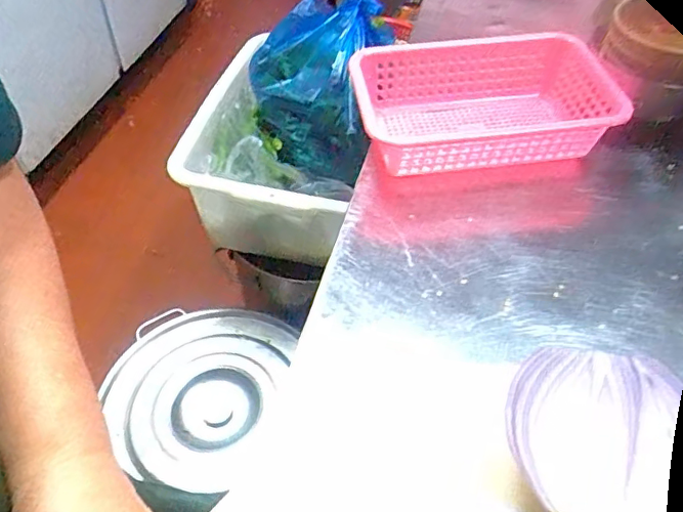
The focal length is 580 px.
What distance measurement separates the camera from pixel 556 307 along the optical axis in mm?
469

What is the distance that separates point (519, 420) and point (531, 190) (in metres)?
0.320

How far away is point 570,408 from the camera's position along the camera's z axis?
0.914ft

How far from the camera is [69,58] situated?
182.5 centimetres

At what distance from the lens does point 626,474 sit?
264 millimetres

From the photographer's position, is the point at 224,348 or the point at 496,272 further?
the point at 224,348

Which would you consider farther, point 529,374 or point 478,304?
point 478,304

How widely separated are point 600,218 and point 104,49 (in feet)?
5.602

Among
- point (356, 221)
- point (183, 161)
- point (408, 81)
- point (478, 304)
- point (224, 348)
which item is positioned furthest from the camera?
point (224, 348)

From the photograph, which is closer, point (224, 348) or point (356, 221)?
point (356, 221)

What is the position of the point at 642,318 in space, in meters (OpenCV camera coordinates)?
(0.233, 0.049, 0.453)

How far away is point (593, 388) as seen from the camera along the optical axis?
0.918 feet

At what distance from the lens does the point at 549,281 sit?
1.588 feet

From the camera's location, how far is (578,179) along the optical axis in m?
0.558

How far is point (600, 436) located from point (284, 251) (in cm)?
81.3

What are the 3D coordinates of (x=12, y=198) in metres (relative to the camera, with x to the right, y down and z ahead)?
(-0.166, -0.029, 0.294)

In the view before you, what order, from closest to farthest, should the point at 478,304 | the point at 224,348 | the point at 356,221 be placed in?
the point at 478,304
the point at 356,221
the point at 224,348

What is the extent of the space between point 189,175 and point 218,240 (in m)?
0.178

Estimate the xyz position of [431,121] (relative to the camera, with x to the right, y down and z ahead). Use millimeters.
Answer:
(95, -142, 614)

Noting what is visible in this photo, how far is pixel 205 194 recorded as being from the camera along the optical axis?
1026 millimetres

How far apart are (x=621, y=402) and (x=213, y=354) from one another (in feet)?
3.126

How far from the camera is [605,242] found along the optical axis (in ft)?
1.682

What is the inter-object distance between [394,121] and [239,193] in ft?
1.301
